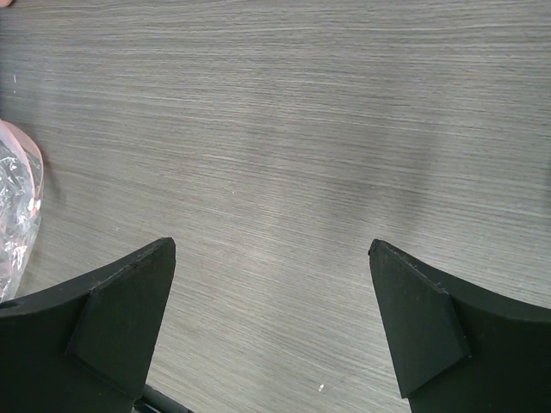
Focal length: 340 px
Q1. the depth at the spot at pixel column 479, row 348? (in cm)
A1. 6.9 centimeters

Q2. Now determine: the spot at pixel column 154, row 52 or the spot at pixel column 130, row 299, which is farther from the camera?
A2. The spot at pixel column 154, row 52

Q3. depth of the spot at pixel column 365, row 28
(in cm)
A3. 26.4 centimeters

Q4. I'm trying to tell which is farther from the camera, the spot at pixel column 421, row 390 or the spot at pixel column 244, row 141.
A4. The spot at pixel column 244, row 141

